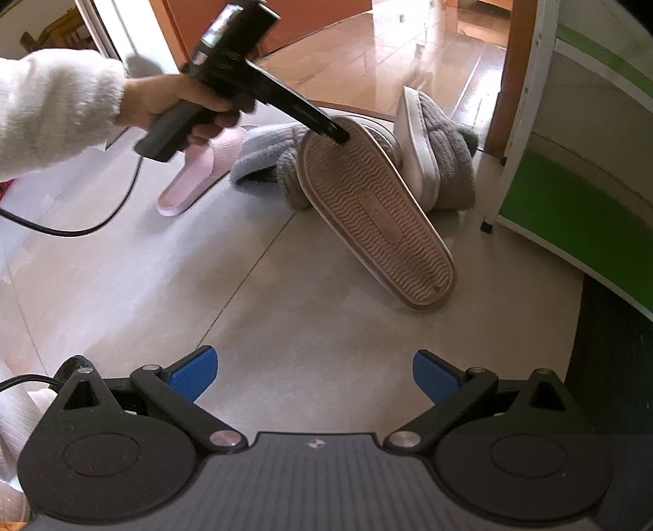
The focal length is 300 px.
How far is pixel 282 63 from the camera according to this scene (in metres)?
0.829

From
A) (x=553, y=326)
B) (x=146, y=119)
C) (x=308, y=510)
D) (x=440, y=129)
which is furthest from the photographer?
(x=440, y=129)

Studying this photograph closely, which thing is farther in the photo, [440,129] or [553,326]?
[440,129]

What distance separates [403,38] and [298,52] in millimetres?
415

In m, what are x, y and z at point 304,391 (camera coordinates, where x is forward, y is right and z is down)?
(0.315, -0.012, 0.120)

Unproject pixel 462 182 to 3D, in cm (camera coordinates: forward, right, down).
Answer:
(36.2, 19.3, -12.6)

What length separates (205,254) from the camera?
417 mm

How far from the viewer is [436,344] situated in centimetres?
31.7

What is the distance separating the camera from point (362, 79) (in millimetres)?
700

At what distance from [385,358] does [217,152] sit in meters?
0.422

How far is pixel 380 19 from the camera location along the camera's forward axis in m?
1.087

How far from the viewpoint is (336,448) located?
0.054 meters

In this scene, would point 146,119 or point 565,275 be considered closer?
point 146,119

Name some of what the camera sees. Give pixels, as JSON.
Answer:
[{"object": "pink slipper", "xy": [376, 213]}, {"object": "white sleeve", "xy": [49, 106]}, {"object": "black cable", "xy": [82, 233]}]

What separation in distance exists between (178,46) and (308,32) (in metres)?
0.628

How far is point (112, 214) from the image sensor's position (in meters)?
0.504

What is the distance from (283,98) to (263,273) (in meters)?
0.223

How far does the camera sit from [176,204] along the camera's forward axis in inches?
18.61
